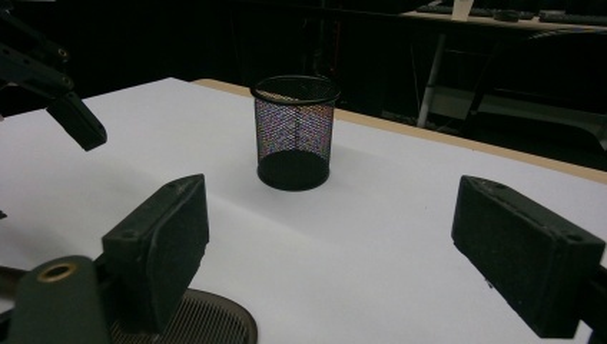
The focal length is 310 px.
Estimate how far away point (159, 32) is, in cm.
139.7
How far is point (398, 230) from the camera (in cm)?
28.3
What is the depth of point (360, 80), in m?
1.96
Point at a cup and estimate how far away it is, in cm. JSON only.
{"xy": [281, 101], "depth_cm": 27.6}
